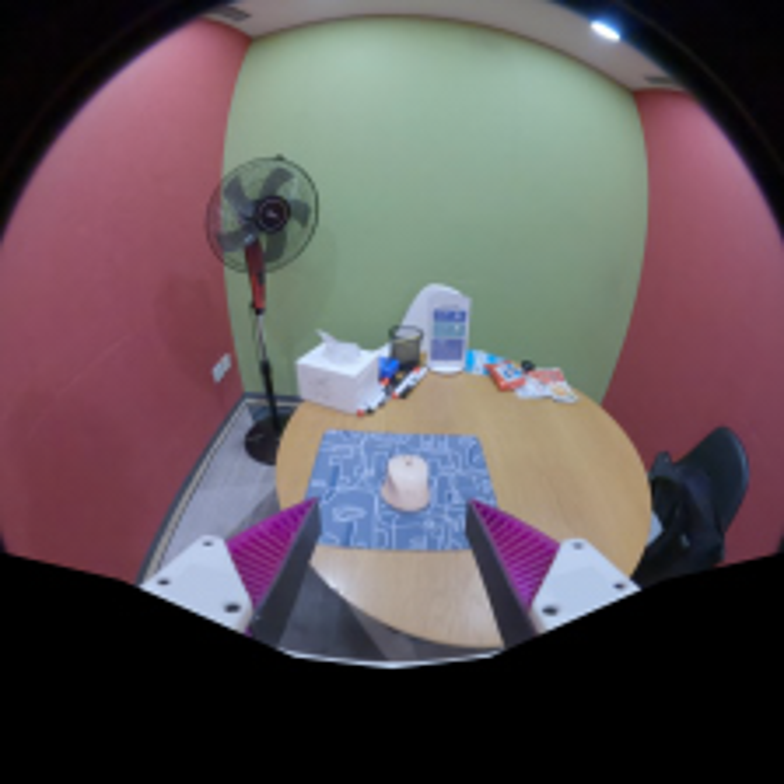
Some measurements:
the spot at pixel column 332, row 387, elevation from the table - 5.4 centimeters
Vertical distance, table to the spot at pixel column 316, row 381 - 5.8 centimeters
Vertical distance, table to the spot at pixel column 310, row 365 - 9.1 centimeters
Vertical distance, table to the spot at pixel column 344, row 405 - 1.6 centimeters
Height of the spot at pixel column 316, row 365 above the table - 9.3 centimeters
